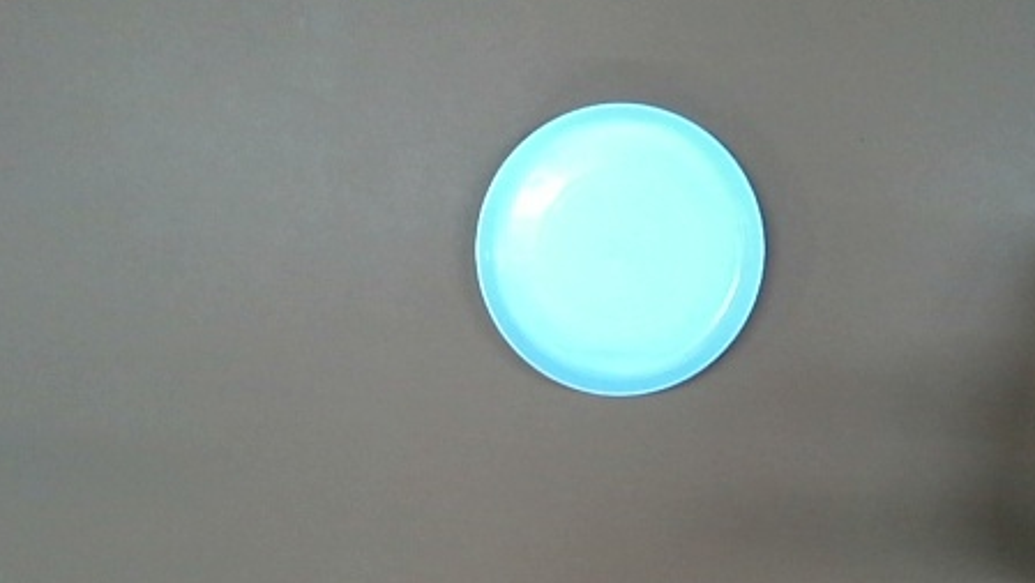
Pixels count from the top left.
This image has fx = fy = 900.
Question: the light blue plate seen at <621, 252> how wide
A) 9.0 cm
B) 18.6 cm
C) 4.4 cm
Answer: B

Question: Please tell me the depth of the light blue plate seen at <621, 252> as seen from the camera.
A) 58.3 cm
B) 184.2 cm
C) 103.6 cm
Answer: A

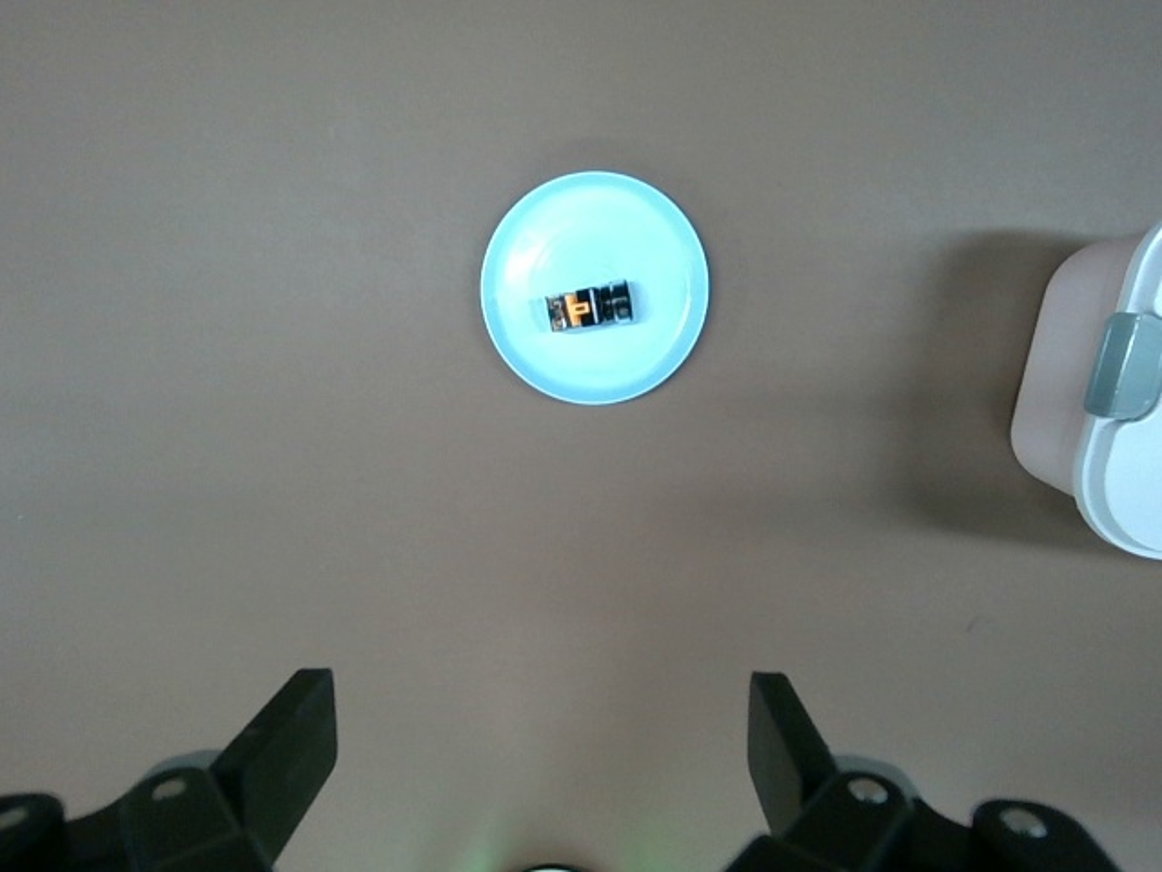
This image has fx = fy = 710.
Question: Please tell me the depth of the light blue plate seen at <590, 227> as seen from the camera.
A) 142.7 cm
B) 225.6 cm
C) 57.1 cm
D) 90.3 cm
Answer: C

